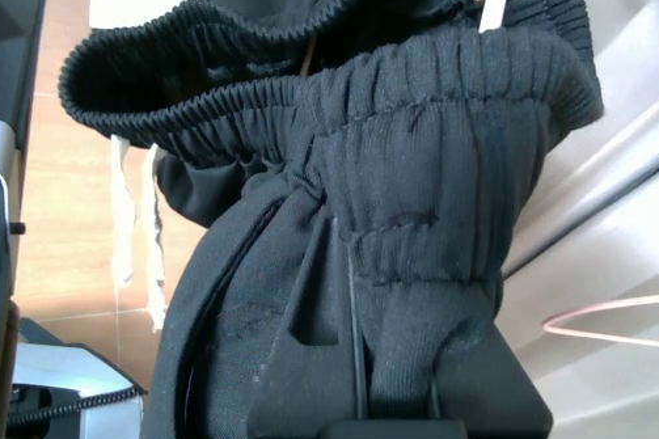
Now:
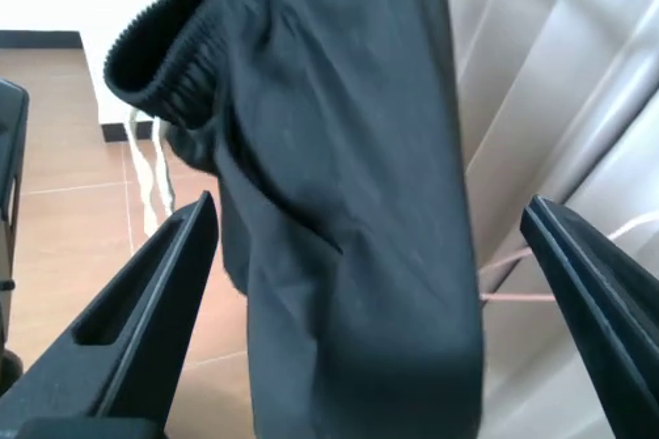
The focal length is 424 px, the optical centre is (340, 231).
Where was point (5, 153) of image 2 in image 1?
[20, 64]
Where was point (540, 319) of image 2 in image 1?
[533, 319]
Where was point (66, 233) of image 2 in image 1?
[42, 145]
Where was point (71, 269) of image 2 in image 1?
[46, 185]
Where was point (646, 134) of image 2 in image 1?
out of view
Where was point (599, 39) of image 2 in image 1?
out of view
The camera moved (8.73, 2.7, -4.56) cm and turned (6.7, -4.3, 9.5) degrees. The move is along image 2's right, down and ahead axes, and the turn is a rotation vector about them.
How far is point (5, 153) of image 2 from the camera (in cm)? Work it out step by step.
Same point in image 1: (20, 64)
Lens distortion: small
Without the rotation = (20, 64) rotated by (-6.7, 4.3, -9.5) degrees = (59, 173)
Disparity in x = 59 - 5 = 54 px
Pixels from centre = 59 - 340 = -281 px
Depth = (focal length * move right - pixels from centre * move ahead) / disparity = (424 * 8.73 - (-281) * (-4.56)) / 54 = (3701.52 - 1281.36) / 54 = 2420.16 / 54 = 44.8 cm
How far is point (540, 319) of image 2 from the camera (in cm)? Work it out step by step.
Same point in image 1: (533, 319)
Lens distortion: small
Without the rotation = (533, 319) rotated by (-6.7, 4.3, -9.5) degrees = (596, 338)
Disparity in x = 596 - 540 = 56 px
Pixels from centre = 596 - 340 = 256 px
Depth = (focal length * move right - pixels from centre * move ahead) / disparity = (424 * 8.73 - 256 * (-4.56)) / 56 = (3701.52 - (-1167.36)) / 56 = 4868.88 / 56 = 86.9 cm
